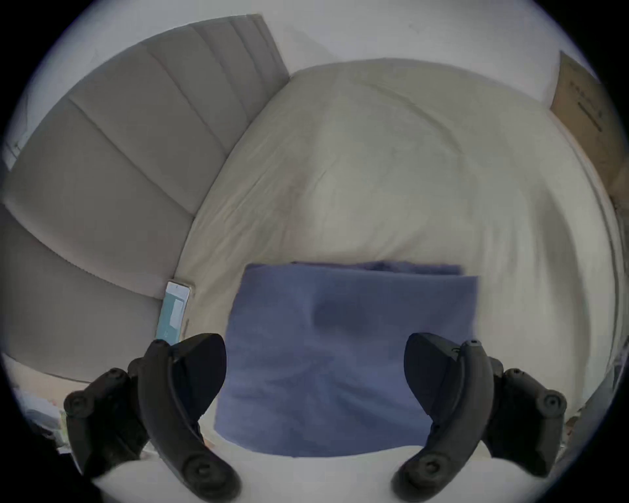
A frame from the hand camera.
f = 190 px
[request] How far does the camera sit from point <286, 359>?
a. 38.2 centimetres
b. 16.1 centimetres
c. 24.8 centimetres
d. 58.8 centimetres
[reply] b
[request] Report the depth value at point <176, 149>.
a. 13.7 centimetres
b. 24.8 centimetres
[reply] b
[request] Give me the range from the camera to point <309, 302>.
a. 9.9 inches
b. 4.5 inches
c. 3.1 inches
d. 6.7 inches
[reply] d
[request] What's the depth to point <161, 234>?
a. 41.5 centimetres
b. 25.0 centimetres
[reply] b
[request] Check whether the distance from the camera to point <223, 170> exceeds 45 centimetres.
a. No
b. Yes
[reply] a
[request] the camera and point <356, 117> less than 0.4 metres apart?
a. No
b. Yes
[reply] b
